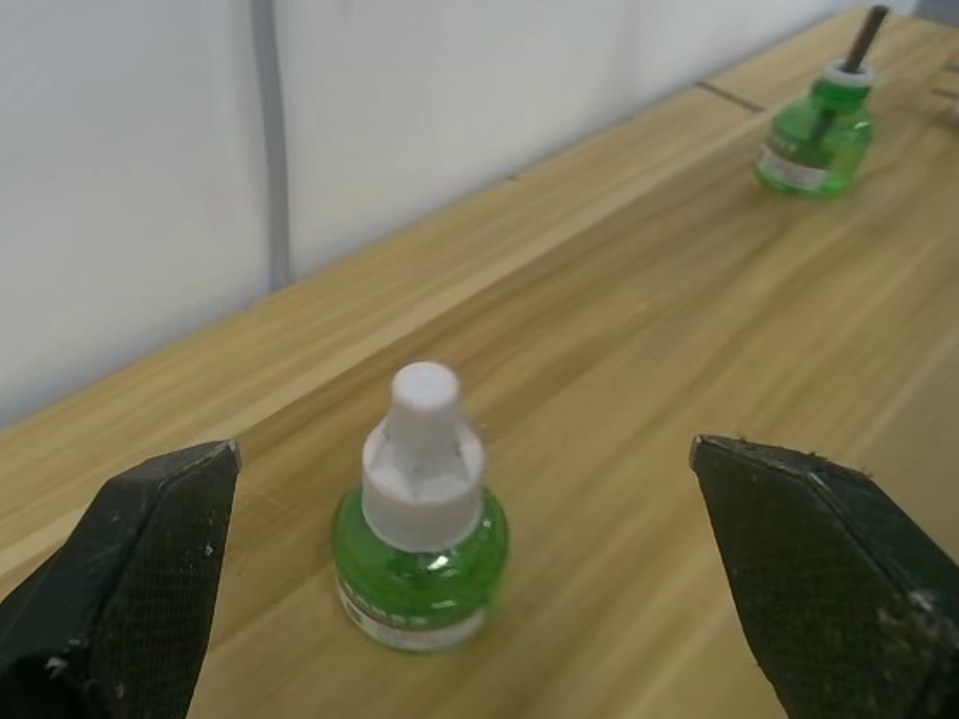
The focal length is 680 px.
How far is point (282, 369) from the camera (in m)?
0.238
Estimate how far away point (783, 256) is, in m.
0.280
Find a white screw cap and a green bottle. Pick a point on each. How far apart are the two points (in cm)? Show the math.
White screw cap: pixel (422, 455), depth ≈ 13.6 cm
Green bottle: pixel (819, 138), depth ≈ 30.7 cm
Difference across the image ≈ 22.9 cm
Depth difference = 30.7 − 13.6 = 17.1 cm
Distance = √(difference across the image² + depth difference²) = √(22.9² + 17.1²) = 28.6 cm
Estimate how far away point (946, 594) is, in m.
0.061
